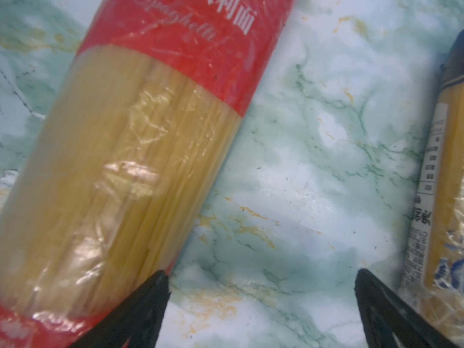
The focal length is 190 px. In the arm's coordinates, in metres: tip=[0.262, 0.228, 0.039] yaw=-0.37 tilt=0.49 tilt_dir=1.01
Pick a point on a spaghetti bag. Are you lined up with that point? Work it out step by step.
Spaghetti bag: pixel (117, 178)
Where the gripper would land: (253, 256)
Gap right in the picture ~ -0.058 m
Gap up in the picture ~ 0.047 m
Picture right, in the arm's axes = (cos(yaw), sin(yaw)) = (cos(-0.37), sin(-0.37)) = (0.932, -0.362)
Picture up, in the arm's axes = (-sin(yaw), cos(yaw)) = (0.362, 0.932)
Move = gap right * picture right + gap up * picture up = -0.058 * (0.932, -0.362) + 0.047 * (0.362, 0.932) = (-0.037, 0.065) m
Target = tip + move = (0.262, 0.228) + (-0.037, 0.065) = (0.225, 0.293) m
Distance to move = sqrt((-0.037)**2 + 0.065**2) = 0.075 m
Lined up (within 0.02 m)? 0.075 >= 0.02, so no
